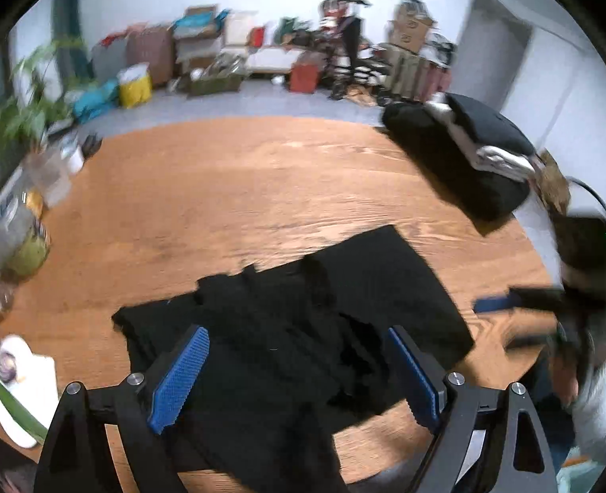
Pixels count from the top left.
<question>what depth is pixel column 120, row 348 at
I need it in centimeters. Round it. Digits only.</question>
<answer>20</answer>
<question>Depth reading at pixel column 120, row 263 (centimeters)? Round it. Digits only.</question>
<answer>26</answer>
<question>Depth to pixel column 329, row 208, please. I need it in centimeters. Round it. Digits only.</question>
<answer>37</answer>
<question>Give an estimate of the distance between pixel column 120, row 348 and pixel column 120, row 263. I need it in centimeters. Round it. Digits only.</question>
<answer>12</answer>
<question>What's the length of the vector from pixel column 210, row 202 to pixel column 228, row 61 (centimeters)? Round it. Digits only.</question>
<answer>190</answer>
